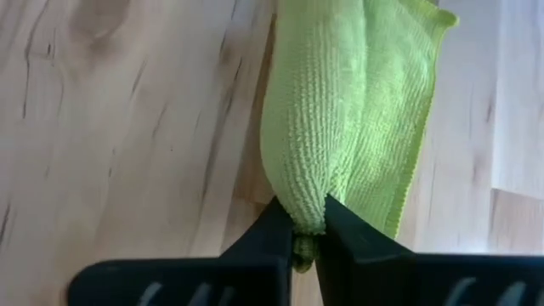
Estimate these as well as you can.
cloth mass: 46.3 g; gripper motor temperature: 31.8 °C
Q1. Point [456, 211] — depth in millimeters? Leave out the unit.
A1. 130

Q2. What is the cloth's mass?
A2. The cloth's mass is 46.3 g.

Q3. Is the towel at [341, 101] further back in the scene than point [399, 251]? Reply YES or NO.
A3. YES

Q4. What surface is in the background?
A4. It is a light wood-grain surface.

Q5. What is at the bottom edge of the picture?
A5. The black jaws of a gripper are at the bottom edge.

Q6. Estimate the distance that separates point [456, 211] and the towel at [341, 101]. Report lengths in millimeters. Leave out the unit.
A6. 81

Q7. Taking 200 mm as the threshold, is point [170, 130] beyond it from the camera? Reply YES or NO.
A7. NO

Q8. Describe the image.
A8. A black gripper pinches a yellow-green ribbed cloth above a light wood-grain surface.

